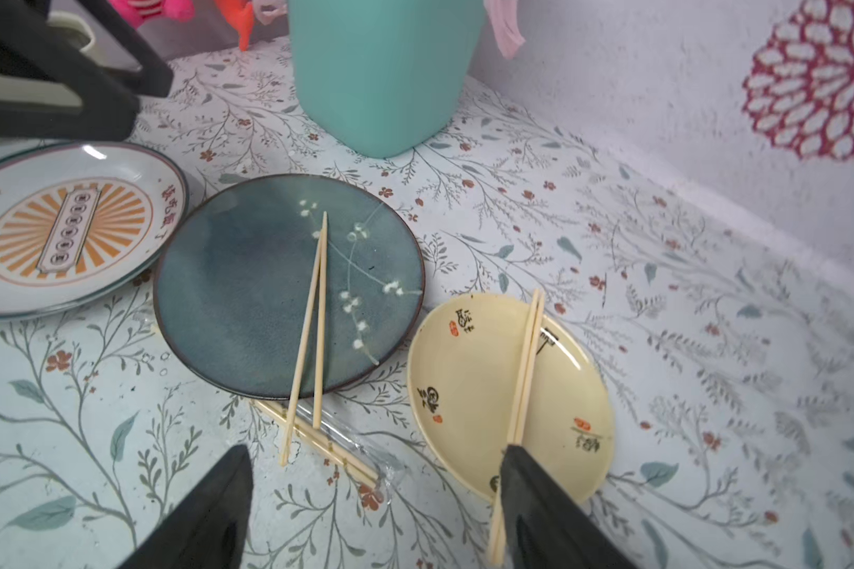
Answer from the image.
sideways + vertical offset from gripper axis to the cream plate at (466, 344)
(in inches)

The alignment correction needed for the cream plate at (466, 344) in the gripper's own frame is 2.9 in right and 3.8 in down.

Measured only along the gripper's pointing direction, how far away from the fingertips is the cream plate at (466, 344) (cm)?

In the gripper's forward direction, the gap from the tips to the cream plate at (466, 344) measures 17.4 cm.

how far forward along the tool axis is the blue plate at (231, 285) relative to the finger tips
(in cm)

The forward distance from the fingertips along the gripper's axis to the blue plate at (231, 285) is 19.2 cm.

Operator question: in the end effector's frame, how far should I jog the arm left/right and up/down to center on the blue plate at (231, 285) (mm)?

The alignment correction needed for the blue plate at (231, 285) in the gripper frame is 123 mm left and 55 mm down.

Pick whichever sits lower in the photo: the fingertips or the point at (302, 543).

In the photo, the point at (302, 543) appears lower than the fingertips.

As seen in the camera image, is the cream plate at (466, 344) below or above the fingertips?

In the camera image, the cream plate at (466, 344) is above the fingertips.

